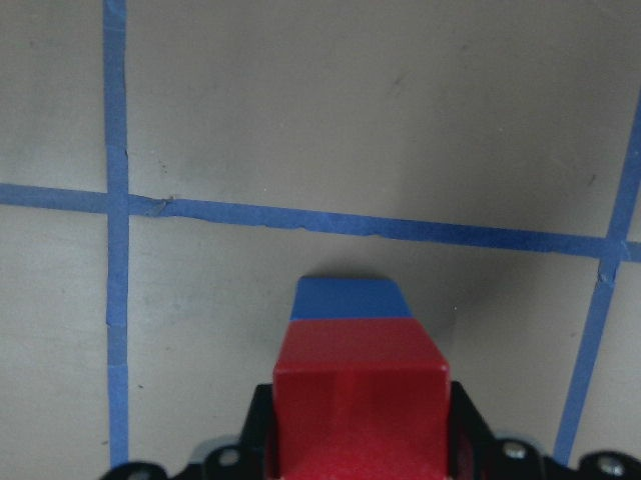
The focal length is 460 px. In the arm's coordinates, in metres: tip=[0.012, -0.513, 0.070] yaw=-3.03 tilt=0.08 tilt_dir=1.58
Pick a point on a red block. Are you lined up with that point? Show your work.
Red block: at (361, 384)
Spot straight below the gripper: (357, 410)
Gap right in the picture ≈ -0.001 m
Gap up in the picture ≈ 0.020 m
Picture right, in the arm's axes = (cos(yaw), sin(yaw)) = (cos(-3.03), sin(-3.03)) = (-0.994, -0.111)
Picture up, in the arm's axes = (-sin(yaw), cos(yaw)) = (0.111, -0.994)
Move = gap right * picture right + gap up * picture up = -0.001 * (-0.994, -0.111) + 0.020 * (0.111, -0.994) = (0.003, -0.020) m
Target = tip + move = (0.012, -0.513) + (0.003, -0.020) = (0.015, -0.533) m
Length of the move = sqrt(0.003^2 + (-0.020)^2) = 0.02022 m
Lined up (within 0.02 m)? 0.02022 >= 0.02, so no
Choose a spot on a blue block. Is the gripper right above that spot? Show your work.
Blue block: at (350, 298)
Spot straight below the gripper: (357, 410)
Gap right in the picture ≈ 0.000 m
Gap up in the picture ≈ 0.025 m
Picture right, in the arm's axes = (cos(yaw), sin(yaw)) = (cos(-3.03), sin(-3.03)) = (-0.994, -0.111)
Picture up, in the arm's axes = (-sin(yaw), cos(yaw)) = (0.111, -0.994)
Move = gap right * picture right + gap up * picture up = 0.000 * (-0.994, -0.111) + 0.025 * (0.111, -0.994) = (0.003, -0.025) m
Target = tip + move = (0.012, -0.513) + (0.003, -0.025) = (0.015, -0.538) m
Length of the move = sqrt(0.003^2 + (-0.025)^2) = 0.025 m
Lined up (within 0.02 m)? 0.025 >= 0.02, so no
